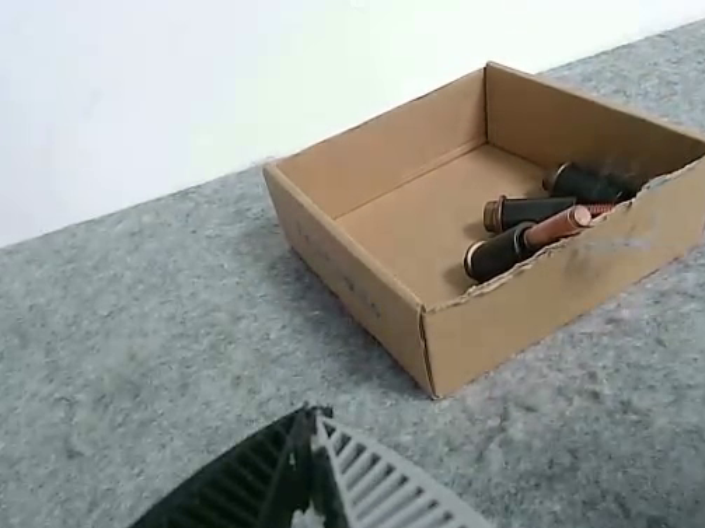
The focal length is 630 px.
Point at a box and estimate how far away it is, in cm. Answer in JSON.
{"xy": [558, 289], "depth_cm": 25.1}
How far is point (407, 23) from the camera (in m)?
0.420
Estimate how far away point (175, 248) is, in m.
0.390
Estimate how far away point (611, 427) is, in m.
0.229
